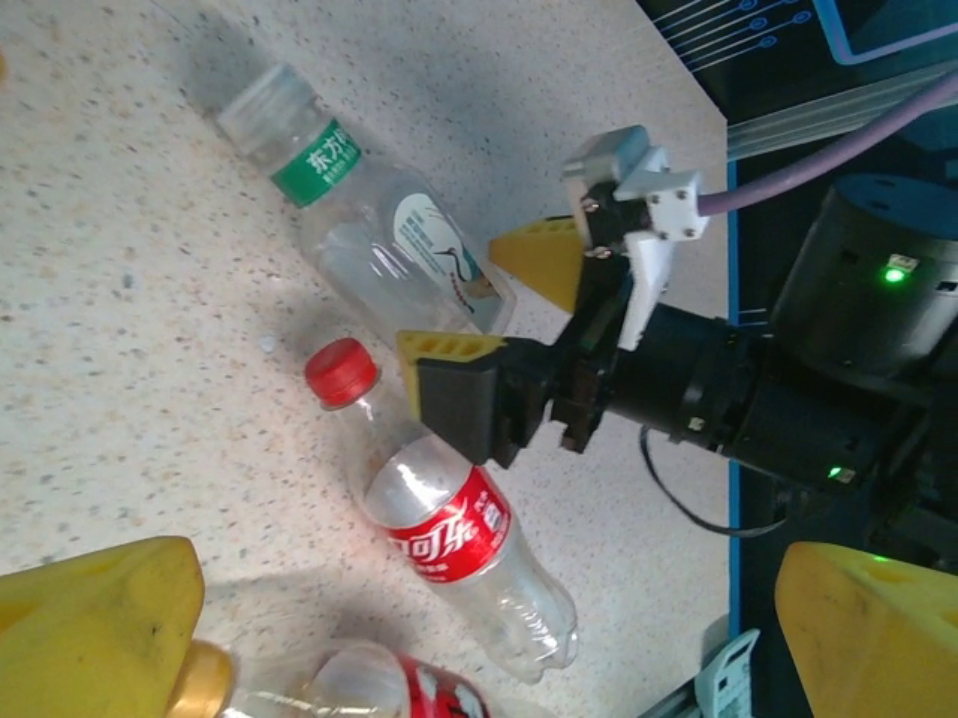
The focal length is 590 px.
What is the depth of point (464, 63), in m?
0.39
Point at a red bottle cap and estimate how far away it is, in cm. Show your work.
Location: (340, 373)
Opposite edges: (314, 392), (367, 353)
Apparent size = √((367 − 314)² + (392 − 353)²) = 66 px
Actual size ≈ 2.8 cm
Distance = focal length × actual size ÷ apparent size = 590 × 2.8 ÷ 66 = 25.0 cm
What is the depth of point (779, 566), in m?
0.75
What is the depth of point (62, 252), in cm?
21.0
